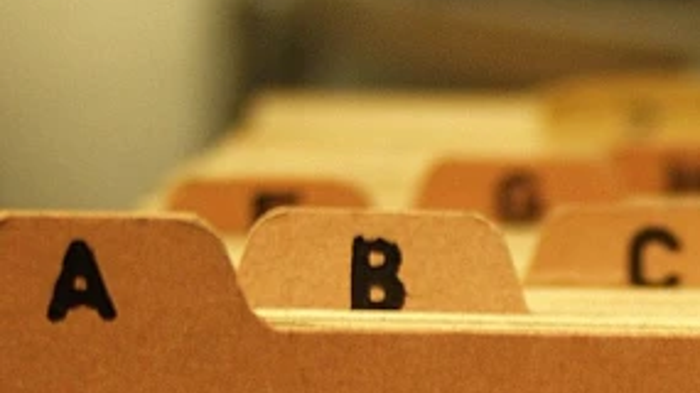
depth of the brown cardboard divider @ (379, 264)
Measure in cm. Round it.
=> 34
